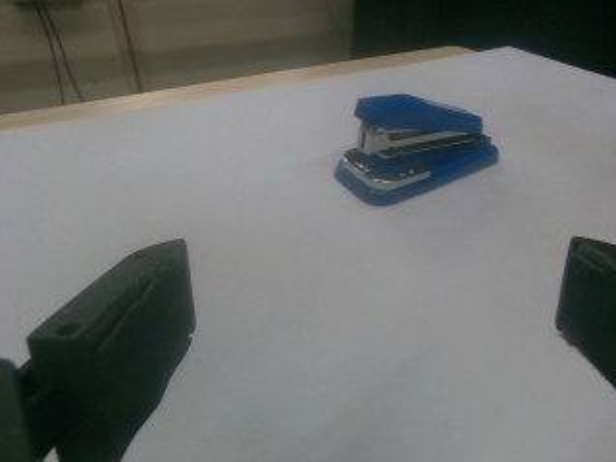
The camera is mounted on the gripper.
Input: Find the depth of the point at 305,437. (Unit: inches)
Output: 6.2 in
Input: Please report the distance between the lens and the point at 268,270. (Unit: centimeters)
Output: 23.1 cm
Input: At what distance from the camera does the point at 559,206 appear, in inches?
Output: 11.2 in
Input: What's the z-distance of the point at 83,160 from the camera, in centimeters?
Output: 32.0 cm
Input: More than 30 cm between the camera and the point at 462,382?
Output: no
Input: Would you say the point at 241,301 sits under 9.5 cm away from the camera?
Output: no
